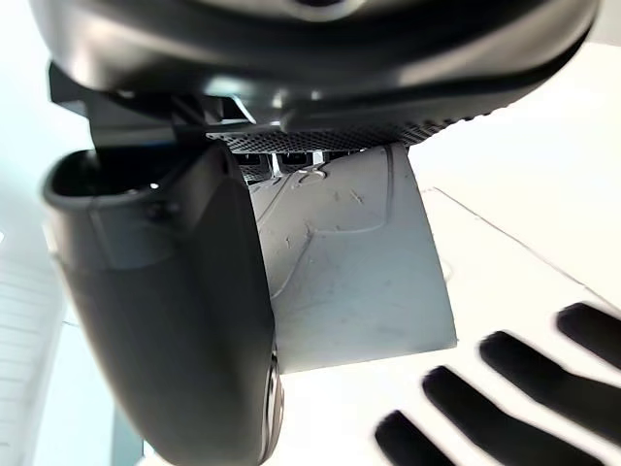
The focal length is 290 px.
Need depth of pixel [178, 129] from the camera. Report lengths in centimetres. 4.9 centimeters
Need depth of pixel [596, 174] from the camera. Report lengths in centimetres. 30.7 centimeters
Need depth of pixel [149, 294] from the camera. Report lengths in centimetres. 4.4 centimeters
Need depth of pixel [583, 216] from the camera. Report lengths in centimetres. 38.8 centimeters
